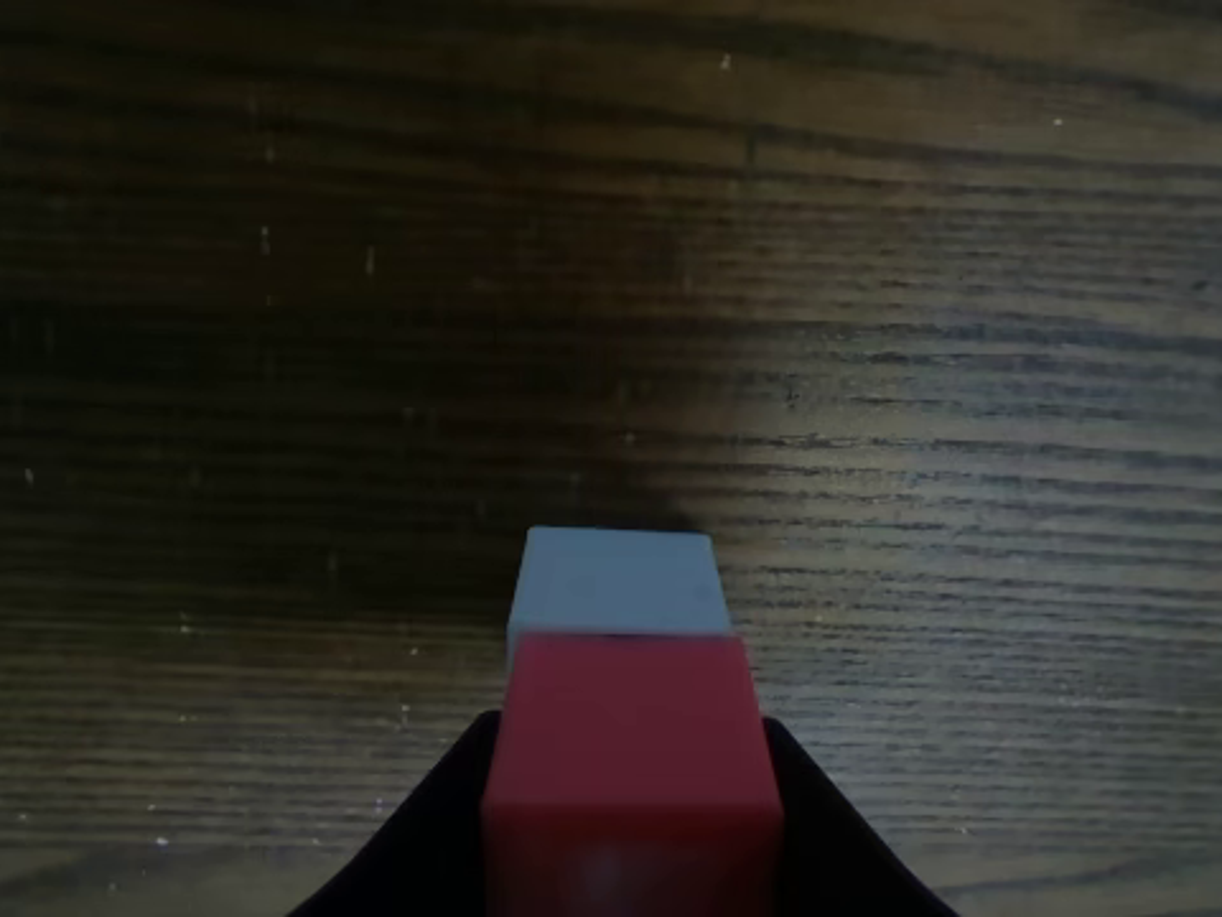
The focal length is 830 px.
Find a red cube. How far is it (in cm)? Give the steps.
Position in the image: (632, 811)
Endpoints: (490, 775), (772, 775)
Size in pixels = 772 − 490 = 282 px
Real size ≈ 2.6 cm
Distance = focal length × real size ÷ size in pixels = 830 × 2.6 ÷ 282 = 7.7 cm
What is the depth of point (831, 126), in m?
0.101
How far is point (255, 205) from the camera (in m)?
0.102
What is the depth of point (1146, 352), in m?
0.112
